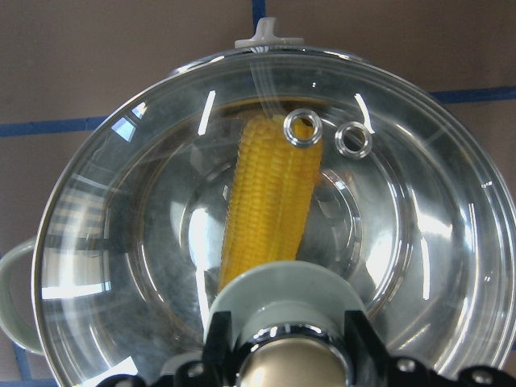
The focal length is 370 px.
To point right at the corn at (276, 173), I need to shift 0.00 metres left and 0.06 metres up.
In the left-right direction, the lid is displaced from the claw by 0.09 metres right.
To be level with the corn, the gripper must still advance 0.06 metres.
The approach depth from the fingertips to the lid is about 0.09 metres.
